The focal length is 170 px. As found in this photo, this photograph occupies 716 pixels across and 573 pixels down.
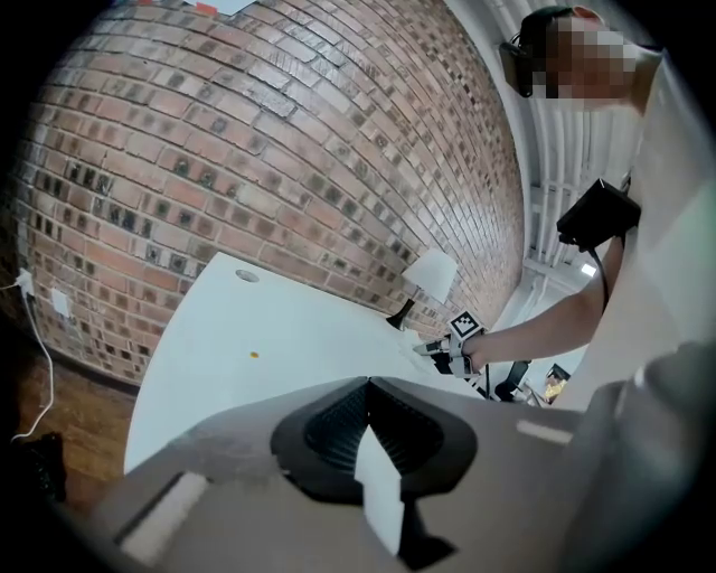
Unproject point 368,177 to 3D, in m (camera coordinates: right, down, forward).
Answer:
(0.017, -0.371, 0.488)

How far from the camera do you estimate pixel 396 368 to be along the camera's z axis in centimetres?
37.9

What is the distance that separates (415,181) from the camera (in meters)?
0.58

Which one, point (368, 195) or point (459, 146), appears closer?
point (368, 195)

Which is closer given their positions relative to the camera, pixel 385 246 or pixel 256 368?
pixel 256 368

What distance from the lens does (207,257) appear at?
36.2 centimetres

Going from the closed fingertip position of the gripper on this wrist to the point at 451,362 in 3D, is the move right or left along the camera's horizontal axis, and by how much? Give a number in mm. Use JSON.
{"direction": "right", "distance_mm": 208}

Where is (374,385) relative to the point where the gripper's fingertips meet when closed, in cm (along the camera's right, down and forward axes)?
(-0.1, 0.4, -1.4)

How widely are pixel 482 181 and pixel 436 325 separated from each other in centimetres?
103.9

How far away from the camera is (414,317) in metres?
1.02

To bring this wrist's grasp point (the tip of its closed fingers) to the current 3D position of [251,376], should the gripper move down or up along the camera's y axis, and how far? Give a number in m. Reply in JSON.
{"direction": "down", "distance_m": 0.044}

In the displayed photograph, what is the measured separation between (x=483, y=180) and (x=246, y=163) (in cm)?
116.5

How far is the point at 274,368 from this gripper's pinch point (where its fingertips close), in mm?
155

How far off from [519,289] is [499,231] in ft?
7.57

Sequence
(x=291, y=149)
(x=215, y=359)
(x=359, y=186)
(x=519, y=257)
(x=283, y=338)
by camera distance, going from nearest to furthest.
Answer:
(x=215, y=359), (x=283, y=338), (x=291, y=149), (x=359, y=186), (x=519, y=257)

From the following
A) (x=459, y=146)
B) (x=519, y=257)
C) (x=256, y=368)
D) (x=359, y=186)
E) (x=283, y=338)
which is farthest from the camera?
(x=519, y=257)

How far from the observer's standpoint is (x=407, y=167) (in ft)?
1.75

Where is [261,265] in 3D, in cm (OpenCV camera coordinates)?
(-30.3, -7.6, 45.5)

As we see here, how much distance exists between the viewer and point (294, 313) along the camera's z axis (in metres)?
0.35

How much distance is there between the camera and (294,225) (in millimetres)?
454

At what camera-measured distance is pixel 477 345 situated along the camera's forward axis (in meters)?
0.34

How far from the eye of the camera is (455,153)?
23.65 inches

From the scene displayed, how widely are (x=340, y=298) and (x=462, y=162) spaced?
87.5 cm

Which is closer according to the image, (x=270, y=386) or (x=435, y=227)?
(x=270, y=386)

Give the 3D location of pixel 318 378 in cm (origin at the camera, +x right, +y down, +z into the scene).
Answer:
(-6.5, 12.5, 22.3)

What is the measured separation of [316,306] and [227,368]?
0.30 metres

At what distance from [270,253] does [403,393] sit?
0.50 metres
